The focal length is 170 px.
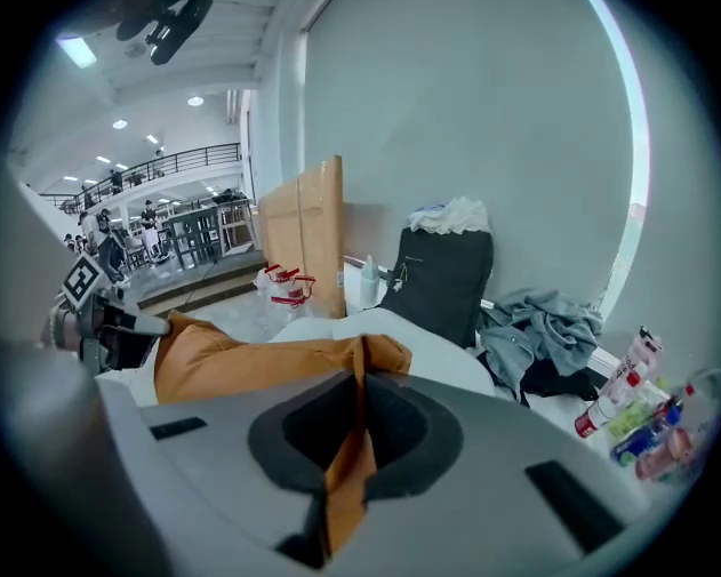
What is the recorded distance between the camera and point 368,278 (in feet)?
2.305

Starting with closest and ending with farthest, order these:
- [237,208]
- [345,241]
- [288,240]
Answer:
1. [345,241]
2. [288,240]
3. [237,208]

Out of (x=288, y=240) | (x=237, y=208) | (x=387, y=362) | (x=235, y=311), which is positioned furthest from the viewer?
(x=237, y=208)

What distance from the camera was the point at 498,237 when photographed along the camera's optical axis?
439mm

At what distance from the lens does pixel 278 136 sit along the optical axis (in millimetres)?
995

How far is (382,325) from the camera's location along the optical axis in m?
0.438

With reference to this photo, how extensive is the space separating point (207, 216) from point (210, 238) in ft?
1.196

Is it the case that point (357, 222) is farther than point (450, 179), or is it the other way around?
point (357, 222)

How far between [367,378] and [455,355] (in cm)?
32.3

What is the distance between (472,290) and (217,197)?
2753 mm

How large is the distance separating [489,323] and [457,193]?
44.0cm

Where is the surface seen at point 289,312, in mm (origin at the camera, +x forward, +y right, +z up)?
(652, -280, -96)

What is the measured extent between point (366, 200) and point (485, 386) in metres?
0.863

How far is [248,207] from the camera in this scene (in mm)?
2080

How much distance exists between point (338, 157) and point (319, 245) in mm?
392

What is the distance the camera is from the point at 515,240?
401 millimetres

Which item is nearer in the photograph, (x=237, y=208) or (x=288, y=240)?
(x=288, y=240)

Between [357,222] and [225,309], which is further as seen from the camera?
[225,309]

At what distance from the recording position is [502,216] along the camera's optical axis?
0.410 meters

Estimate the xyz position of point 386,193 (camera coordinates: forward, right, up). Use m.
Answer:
(0.706, 0.118, 0.422)

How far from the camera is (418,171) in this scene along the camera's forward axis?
55.9 cm

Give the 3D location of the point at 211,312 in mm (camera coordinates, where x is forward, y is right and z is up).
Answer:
(1381, -1461, -242)

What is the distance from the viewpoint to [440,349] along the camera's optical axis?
353mm
